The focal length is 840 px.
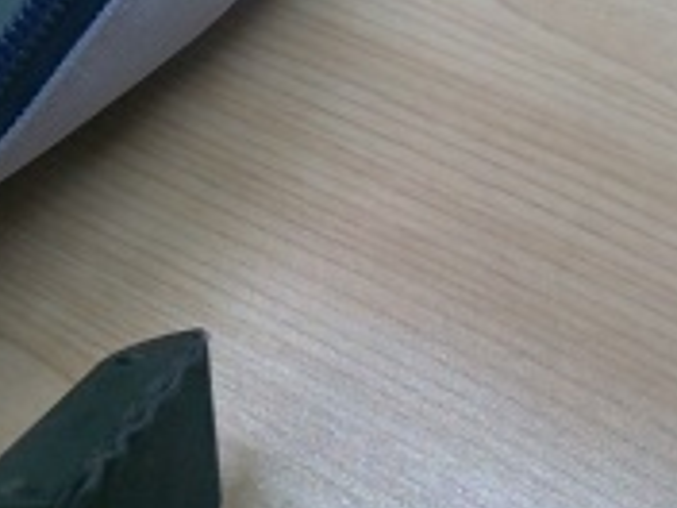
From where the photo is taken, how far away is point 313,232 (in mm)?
126

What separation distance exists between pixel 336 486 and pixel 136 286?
0.043 meters

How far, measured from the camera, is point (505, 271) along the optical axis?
11.9cm

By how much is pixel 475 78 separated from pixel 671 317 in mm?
53

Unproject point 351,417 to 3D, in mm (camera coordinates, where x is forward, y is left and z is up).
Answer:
(108, -2, -21)

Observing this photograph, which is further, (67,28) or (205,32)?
(205,32)

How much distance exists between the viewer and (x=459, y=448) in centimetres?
10.4

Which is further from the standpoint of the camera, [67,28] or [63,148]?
[63,148]

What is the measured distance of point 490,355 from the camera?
111mm

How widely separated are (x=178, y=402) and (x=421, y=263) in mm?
52

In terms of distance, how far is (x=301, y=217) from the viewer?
0.128m

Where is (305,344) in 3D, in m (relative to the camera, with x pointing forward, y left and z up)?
(0.116, 0.004, -0.013)

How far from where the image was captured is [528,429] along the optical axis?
0.104 m

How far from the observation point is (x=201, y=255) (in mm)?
126

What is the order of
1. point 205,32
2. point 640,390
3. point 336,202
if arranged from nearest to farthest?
point 640,390
point 336,202
point 205,32

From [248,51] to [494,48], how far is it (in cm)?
4.2

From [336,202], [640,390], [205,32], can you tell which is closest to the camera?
[640,390]

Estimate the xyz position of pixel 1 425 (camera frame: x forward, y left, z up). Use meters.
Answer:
(0.114, 0.044, -0.023)

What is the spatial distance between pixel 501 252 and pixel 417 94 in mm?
34

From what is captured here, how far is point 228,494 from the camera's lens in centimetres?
10.5

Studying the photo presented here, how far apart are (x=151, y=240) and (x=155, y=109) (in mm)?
27

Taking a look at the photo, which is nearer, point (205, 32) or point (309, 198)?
point (309, 198)

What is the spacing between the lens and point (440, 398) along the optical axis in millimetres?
108
